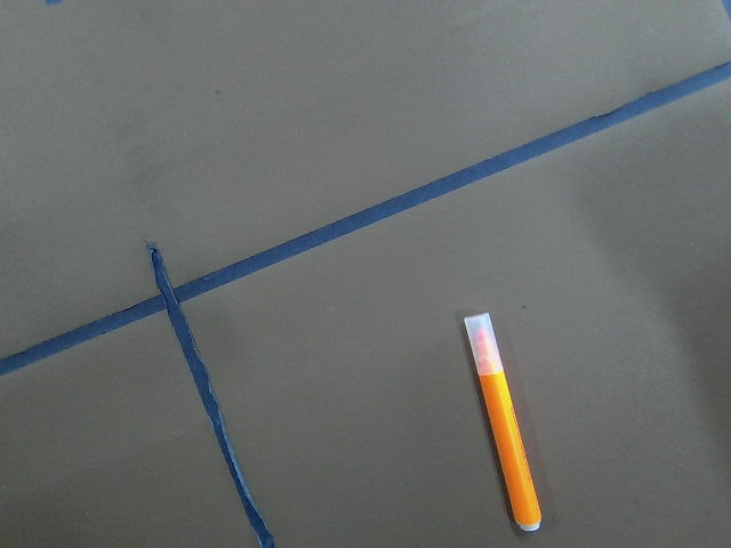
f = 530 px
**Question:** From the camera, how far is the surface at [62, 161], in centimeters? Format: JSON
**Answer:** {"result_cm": 34.2}

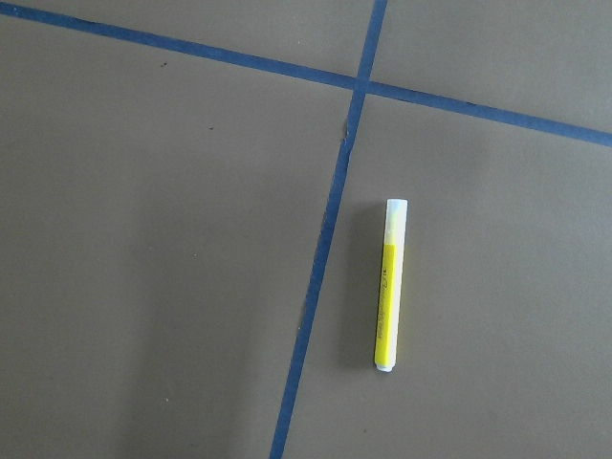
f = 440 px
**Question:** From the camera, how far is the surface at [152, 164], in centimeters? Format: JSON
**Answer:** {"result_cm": 35.9}

